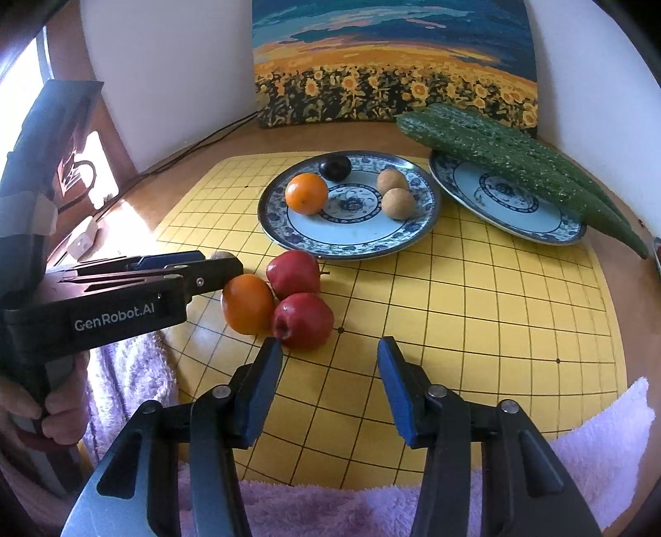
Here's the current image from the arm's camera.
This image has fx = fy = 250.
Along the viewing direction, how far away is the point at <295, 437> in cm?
10.8 centimeters
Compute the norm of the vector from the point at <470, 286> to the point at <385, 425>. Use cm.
10.1 centimeters
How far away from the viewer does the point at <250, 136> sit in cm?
37.6 centimeters
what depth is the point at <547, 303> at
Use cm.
12.9 centimeters
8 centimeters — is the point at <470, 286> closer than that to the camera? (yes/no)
no
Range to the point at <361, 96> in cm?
32.6 centimeters
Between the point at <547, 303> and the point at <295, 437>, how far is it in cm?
18.0 centimeters
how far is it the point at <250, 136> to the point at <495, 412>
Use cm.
46.8 centimeters
